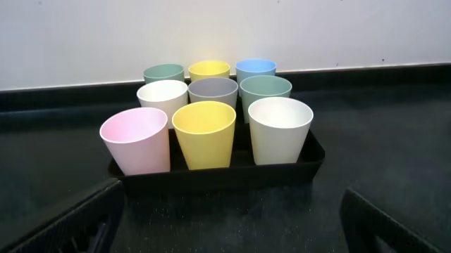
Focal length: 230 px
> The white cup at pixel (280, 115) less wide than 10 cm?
yes
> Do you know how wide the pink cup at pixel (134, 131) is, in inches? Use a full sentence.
The breadth of the pink cup at pixel (134, 131) is about 2.6 in.
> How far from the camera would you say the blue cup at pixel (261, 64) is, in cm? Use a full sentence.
Along the camera's viewing axis, the blue cup at pixel (261, 64) is 44.4 cm out.
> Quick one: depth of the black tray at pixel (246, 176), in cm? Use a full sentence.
The z-distance from the camera to the black tray at pixel (246, 176) is 26.6 cm.
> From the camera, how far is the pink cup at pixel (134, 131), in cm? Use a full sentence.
Looking through the camera, the pink cup at pixel (134, 131) is about 28.6 cm away.
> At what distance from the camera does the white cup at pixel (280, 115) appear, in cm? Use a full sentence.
The depth of the white cup at pixel (280, 115) is 29.5 cm.
